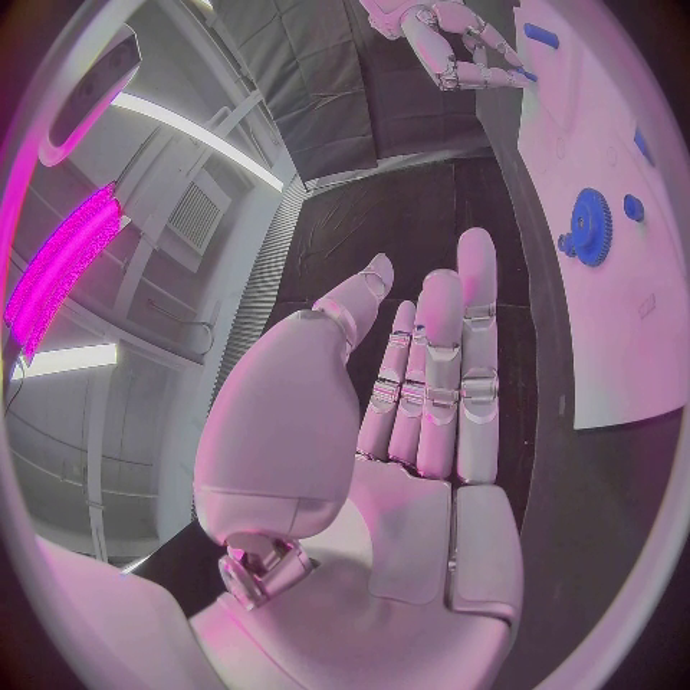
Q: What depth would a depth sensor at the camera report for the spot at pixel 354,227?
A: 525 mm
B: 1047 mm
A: B
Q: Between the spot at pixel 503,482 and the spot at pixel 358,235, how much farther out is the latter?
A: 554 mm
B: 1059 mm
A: A
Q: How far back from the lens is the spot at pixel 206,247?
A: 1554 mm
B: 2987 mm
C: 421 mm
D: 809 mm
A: A
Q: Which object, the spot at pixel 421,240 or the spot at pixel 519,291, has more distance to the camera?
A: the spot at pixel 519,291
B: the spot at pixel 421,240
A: B
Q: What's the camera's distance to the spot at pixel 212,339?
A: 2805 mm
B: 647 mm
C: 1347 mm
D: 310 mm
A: C
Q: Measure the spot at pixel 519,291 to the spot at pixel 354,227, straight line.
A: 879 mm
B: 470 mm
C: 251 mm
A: A
